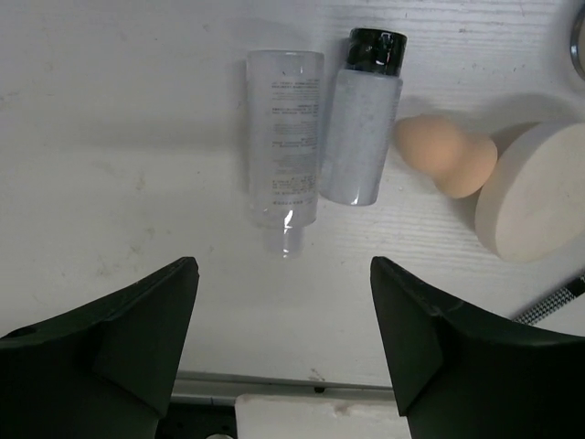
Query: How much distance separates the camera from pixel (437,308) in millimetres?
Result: 88mm
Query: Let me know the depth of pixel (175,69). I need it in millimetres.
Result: 209mm
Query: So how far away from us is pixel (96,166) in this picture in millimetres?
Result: 234mm
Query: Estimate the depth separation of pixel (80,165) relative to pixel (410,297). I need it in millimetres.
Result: 136mm
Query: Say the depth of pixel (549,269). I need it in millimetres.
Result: 249mm
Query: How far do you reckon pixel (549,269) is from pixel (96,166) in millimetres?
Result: 318mm
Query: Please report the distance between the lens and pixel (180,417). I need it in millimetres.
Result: 318mm
